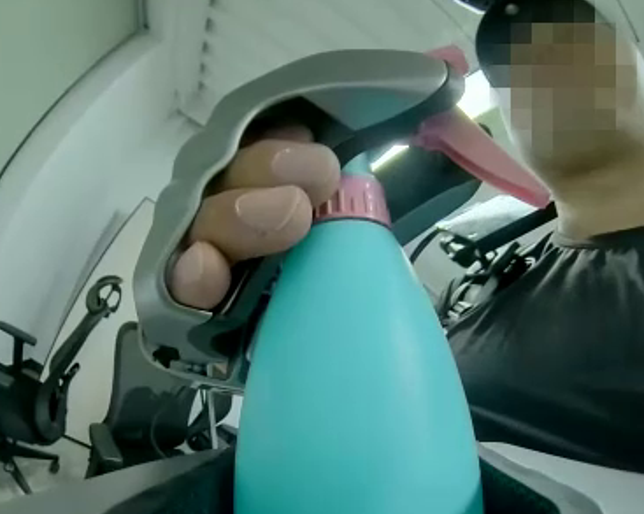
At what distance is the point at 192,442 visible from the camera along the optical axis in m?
1.255

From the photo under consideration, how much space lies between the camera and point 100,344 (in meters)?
1.398

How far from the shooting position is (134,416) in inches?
40.36

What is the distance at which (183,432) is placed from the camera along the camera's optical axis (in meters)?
1.227

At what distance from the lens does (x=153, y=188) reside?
2.388 metres

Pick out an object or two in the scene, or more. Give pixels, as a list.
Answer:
- teal spray bottle [357,446]

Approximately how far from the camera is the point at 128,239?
194.5 centimetres

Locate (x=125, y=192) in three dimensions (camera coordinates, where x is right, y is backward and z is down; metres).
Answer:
(-1.836, -2.270, -0.679)

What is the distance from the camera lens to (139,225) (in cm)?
201.9

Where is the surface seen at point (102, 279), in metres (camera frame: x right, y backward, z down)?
(-0.993, -1.037, 0.057)

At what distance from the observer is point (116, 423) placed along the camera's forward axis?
3.090 ft
